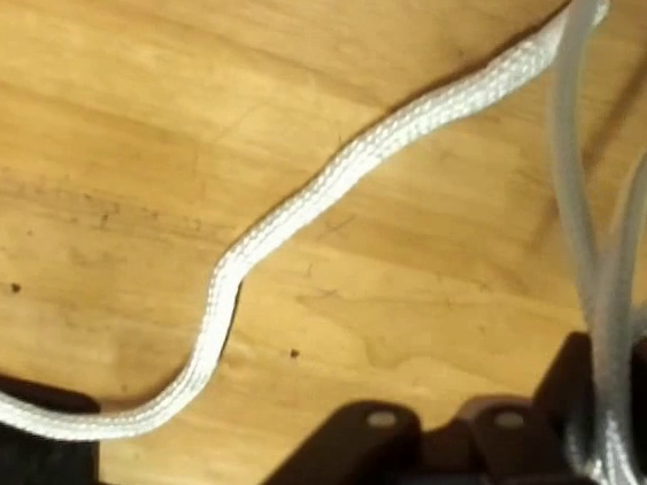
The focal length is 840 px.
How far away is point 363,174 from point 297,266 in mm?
67

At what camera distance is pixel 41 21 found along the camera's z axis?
0.35m

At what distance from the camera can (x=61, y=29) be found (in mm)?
349

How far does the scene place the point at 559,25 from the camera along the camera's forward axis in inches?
11.94

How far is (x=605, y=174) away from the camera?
341mm

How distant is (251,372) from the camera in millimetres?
454

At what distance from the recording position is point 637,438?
15.2 cm

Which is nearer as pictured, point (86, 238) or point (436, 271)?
point (436, 271)

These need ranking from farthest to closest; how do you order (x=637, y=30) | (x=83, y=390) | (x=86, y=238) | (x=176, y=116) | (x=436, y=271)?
(x=83, y=390)
(x=86, y=238)
(x=436, y=271)
(x=176, y=116)
(x=637, y=30)

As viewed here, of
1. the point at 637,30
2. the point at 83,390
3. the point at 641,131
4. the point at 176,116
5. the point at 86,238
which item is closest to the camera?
the point at 637,30

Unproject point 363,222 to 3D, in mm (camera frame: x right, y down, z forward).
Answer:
(19, -9, 380)

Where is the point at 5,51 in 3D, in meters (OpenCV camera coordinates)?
(-0.124, -0.076, 0.361)

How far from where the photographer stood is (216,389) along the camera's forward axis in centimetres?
46.7

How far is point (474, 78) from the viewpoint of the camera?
323mm

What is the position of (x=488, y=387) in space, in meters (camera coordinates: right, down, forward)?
(0.087, 0.076, 0.432)

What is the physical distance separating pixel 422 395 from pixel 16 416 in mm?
216

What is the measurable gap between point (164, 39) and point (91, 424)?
22.7 centimetres

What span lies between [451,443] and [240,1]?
24.6 cm

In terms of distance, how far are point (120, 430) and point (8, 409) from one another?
6.0 cm

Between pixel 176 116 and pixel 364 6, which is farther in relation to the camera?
pixel 176 116

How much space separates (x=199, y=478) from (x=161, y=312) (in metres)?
0.14

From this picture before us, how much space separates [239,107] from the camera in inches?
14.00

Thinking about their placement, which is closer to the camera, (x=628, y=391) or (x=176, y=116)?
(x=628, y=391)
